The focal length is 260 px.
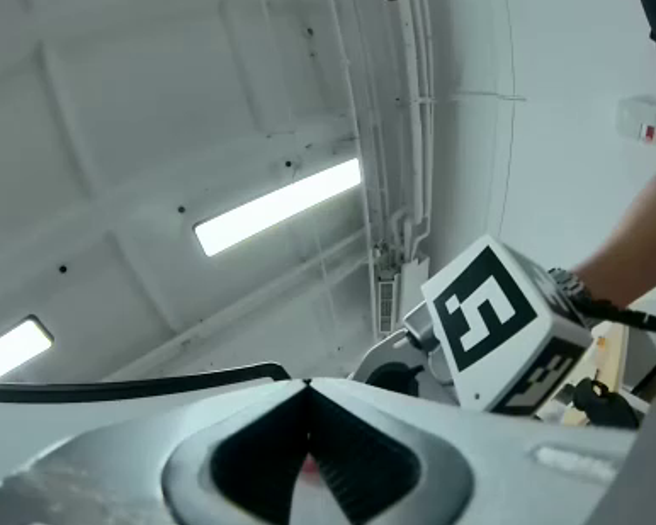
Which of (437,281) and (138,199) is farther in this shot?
(138,199)

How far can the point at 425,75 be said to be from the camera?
5.707ft

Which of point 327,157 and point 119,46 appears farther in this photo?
point 327,157

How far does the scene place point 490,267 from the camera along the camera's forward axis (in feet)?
0.443

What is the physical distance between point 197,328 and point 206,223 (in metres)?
1.222

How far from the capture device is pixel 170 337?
2.118 meters

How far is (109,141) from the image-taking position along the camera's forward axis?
1342 mm

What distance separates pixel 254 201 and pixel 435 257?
2576 mm

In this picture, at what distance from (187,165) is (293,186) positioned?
97.4 centimetres

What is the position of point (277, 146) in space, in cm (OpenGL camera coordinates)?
(-44.0, 104.7, -216.3)

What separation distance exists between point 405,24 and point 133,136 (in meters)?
2.184

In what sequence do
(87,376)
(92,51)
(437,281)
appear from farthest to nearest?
(87,376)
(92,51)
(437,281)

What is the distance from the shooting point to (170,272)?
1946 mm

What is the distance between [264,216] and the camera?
1416mm

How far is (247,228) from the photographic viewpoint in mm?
1373

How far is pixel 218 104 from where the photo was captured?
1.737 meters

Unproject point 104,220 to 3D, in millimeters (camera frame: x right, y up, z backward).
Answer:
(-1641, 303, -1482)

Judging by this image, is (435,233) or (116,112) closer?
(116,112)

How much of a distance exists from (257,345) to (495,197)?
110.01 inches

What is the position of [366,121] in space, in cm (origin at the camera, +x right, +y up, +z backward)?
(37.3, 129.6, -218.9)

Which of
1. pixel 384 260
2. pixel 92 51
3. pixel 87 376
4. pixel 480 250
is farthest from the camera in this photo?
pixel 384 260

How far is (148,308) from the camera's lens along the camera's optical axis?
6.304 ft

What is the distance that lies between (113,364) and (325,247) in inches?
97.24
